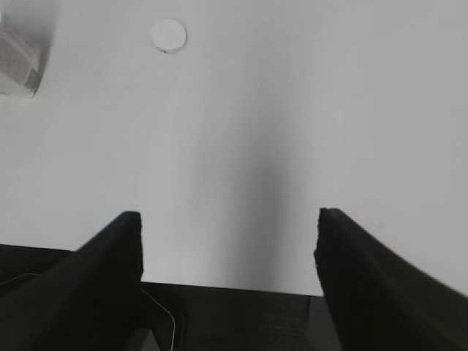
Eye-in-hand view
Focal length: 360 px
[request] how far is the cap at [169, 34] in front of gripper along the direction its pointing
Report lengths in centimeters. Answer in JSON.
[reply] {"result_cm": 33.1}
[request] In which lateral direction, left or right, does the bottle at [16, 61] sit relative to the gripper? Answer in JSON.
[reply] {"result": "left"}
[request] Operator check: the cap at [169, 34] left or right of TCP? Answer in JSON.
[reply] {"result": "left"}
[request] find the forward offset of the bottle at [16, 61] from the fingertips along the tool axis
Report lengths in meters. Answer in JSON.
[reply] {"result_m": 0.251}
